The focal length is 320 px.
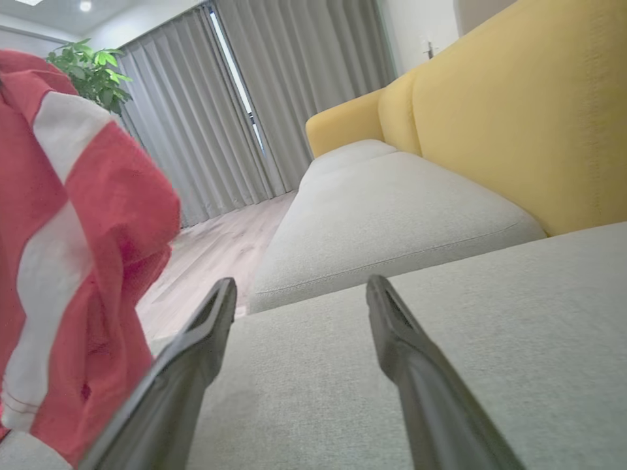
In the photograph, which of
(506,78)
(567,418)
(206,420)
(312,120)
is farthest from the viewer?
(312,120)

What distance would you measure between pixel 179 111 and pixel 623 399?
4.031 meters

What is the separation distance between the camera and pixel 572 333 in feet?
0.783

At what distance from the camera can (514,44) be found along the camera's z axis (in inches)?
22.52

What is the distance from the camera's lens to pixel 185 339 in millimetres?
79

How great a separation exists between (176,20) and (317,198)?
333.6 centimetres

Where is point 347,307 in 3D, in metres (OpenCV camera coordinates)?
(0.040, 0.086, 0.376)

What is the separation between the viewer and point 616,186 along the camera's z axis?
18.16 inches

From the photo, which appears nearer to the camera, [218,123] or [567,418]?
[567,418]

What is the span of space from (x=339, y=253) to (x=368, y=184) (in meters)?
0.441

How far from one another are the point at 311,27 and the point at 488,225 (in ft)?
11.014

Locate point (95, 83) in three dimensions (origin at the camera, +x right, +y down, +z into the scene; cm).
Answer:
(-190.5, -132.9, 278.0)

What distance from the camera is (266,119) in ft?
11.627

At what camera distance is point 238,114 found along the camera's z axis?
353.8cm

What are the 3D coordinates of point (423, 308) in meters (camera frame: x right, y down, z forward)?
(0.110, 0.074, 0.323)

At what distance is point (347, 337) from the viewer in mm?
312

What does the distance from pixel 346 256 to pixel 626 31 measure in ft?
1.551

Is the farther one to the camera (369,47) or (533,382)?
(369,47)

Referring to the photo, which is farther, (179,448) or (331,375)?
(331,375)

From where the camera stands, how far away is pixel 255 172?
145.85 inches

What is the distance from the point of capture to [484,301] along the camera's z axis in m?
0.305

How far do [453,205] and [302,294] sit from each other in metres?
0.338

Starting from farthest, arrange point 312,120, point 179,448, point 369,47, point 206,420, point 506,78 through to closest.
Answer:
point 369,47 → point 312,120 → point 506,78 → point 206,420 → point 179,448
